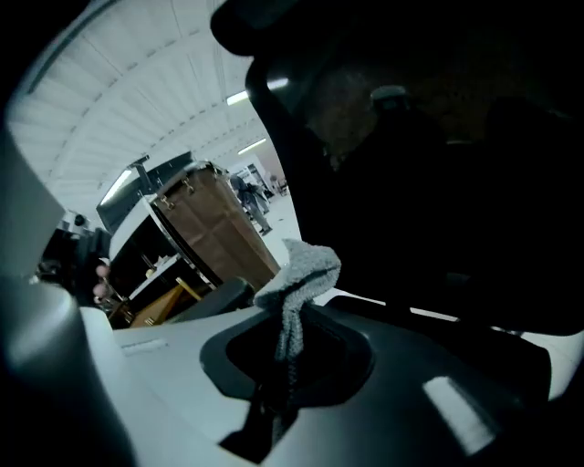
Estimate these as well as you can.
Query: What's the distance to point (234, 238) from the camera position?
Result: 61.7 centimeters
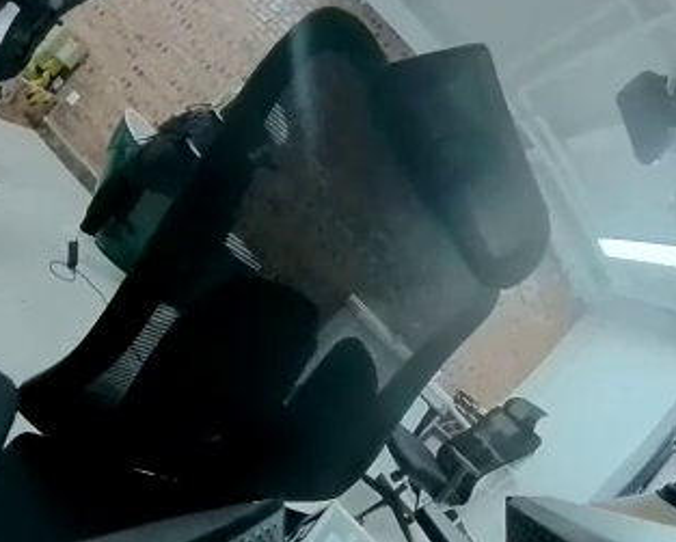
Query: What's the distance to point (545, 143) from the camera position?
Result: 224.8 centimeters
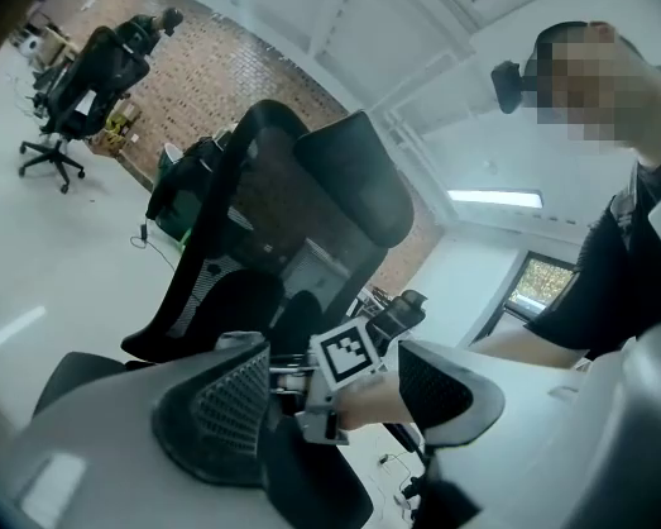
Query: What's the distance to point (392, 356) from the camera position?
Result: 266.2 centimeters
